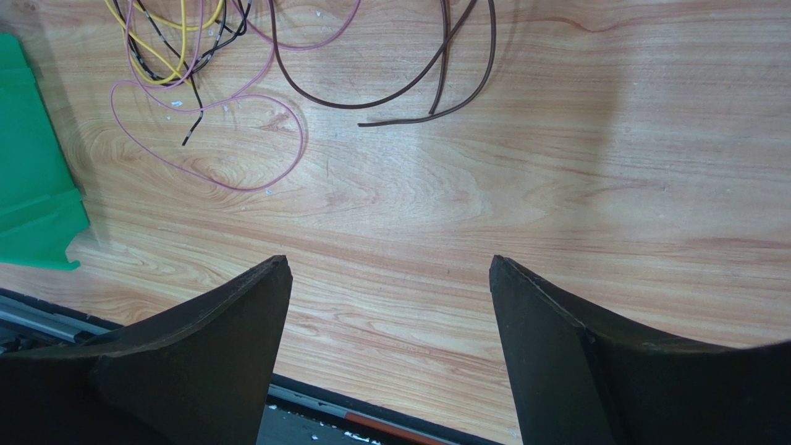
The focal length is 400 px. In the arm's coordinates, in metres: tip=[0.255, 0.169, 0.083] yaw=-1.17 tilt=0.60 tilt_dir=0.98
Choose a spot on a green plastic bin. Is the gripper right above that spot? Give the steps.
Green plastic bin: at (42, 211)
Going straight down, the gripper lands at: (437, 206)
Gap right in the image ≈ -0.287 m
Gap up in the image ≈ -0.026 m
Image right, in the arm's axes = (cos(yaw), sin(yaw)) = (cos(-1.17), sin(-1.17)) = (0.390, -0.921)
Image up, in the arm's axes = (-sin(yaw), cos(yaw)) = (0.921, 0.390)
Move = gap right × image right + gap up × image up = -0.287 × (0.390, -0.921) + (-0.026) × (0.921, 0.390) = (-0.136, 0.254) m
Target = tip + move = (0.255, 0.169) + (-0.136, 0.254) = (0.119, 0.423) m
Length of the move = √((-0.136)² + 0.254²) = 0.288 m
Lined up (within 0.02 m)? 0.288 ≥ 0.02, so no
